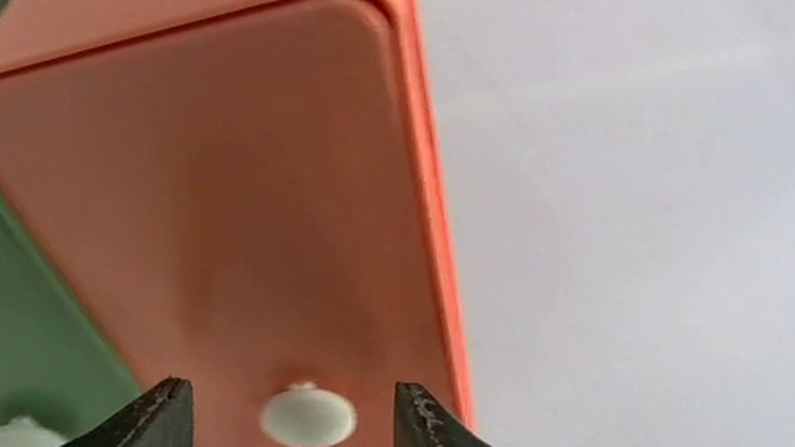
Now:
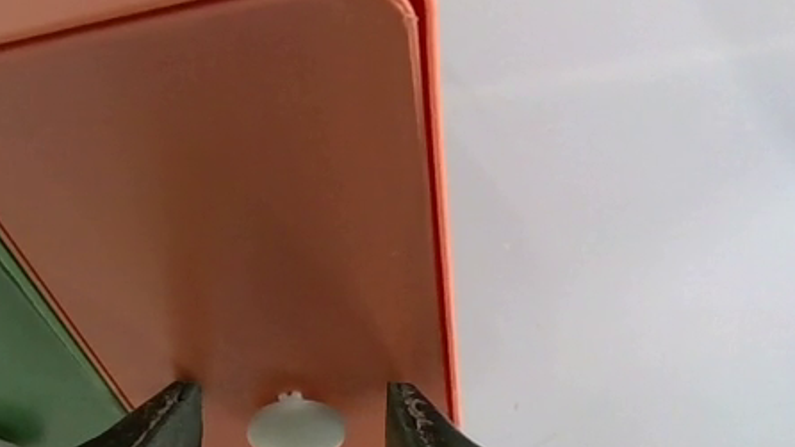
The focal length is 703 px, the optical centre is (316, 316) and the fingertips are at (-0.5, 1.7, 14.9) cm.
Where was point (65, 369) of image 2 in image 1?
[93, 360]
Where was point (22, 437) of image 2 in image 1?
[58, 423]
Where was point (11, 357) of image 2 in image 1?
[46, 348]
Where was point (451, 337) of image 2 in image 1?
[455, 333]
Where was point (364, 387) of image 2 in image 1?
[371, 378]
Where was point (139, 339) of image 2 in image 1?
[159, 332]
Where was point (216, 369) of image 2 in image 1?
[229, 360]
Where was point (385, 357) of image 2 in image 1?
[389, 350]
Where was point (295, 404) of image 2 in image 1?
[306, 393]
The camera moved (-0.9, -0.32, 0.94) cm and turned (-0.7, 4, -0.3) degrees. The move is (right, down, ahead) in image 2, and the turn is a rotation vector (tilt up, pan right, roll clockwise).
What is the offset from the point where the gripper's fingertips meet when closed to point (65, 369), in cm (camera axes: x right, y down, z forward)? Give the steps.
Same point in image 1: (93, 360)
Lens distortion: small
With the camera's turn undone = (93, 360) rotated by (0.7, -4, 0.3) degrees = (38, 351)
Parallax in x = 38 - 65 = -27 px
Pixels from centre = 38 - 316 = -278 px
Depth = (focal length * move right - pixels from centre * move ahead) / parallax = (703 * (-0.9) - (-278) * 0.94) / (-27) = (-632.7 - (-261.32)) / (-27) = -371.38 / (-27) = 13.8 cm
Right of the camera = (x - centre x) * depth / focal length = (65 - 316) * 13.8 / 703 = -4.9 cm
Down from the camera = (y - centre y) * depth / focal length = (369 - 316) * 13.8 / 703 = 1.0 cm
Offset = (right, down, depth) - fingertips = (-4.9, 1.0, 13.8) - (-0.5, 1.7, 14.9) = (-4.4, -0.7, -1.1) cm
Would the fingertips close on that exact spot? maybe
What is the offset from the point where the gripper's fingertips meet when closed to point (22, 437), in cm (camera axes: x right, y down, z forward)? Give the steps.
Same point in image 1: (58, 423)
Lens distortion: small
With the camera's turn undone = (58, 423) rotated by (0.7, -4, 0.3) degrees = (1, 416)
Parallax in x = 1 - 22 = -21 px
Pixels from centre = 1 - 316 = -315 px
Depth = (focal length * move right - pixels from centre * move ahead) / parallax = (703 * (-0.9) - (-315) * 0.94) / (-21) = (-632.7 - (-296.1)) / (-21) = -336.6 / (-21) = 16.0 cm
Right of the camera = (x - centre x) * depth / focal length = (22 - 316) * 16.0 / 703 = -6.7 cm
Down from the camera = (y - centre y) * depth / focal length = (437 - 316) * 16.0 / 703 = 2.8 cm
Offset = (right, down, depth) - fingertips = (-6.7, 2.8, 16.0) - (-0.5, 1.7, 14.9) = (-6.2, 1.1, 1.1) cm
Would the fingertips close on that exact spot? no
